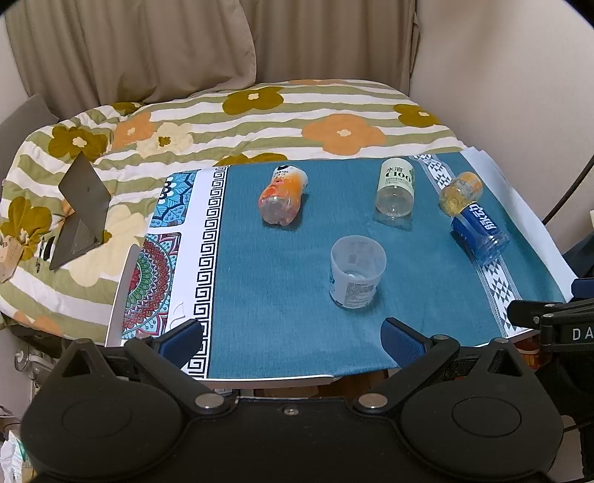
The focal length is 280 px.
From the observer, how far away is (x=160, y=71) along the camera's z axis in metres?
1.11

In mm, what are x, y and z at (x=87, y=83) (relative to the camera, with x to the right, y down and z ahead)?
(-1131, -972, 981)

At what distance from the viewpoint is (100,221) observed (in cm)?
67.1

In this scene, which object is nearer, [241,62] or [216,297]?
[216,297]

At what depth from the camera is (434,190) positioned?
0.47 m

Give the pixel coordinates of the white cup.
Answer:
(356, 273)

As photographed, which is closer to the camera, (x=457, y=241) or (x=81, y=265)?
(x=457, y=241)

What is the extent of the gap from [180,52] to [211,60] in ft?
0.56

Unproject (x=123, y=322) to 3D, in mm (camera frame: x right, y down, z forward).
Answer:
(-229, 87, 323)

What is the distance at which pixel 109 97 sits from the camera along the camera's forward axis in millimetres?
1127

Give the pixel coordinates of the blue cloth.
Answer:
(267, 297)

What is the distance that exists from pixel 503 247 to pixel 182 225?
1.688 feet

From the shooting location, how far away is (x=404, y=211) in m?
0.41

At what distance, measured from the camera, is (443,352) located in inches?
3.27

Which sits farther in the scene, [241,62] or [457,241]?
[241,62]

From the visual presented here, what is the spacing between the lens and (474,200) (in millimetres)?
400

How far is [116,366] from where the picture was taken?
8.1cm

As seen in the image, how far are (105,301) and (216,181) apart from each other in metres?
0.44

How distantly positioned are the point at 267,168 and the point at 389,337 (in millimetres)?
450
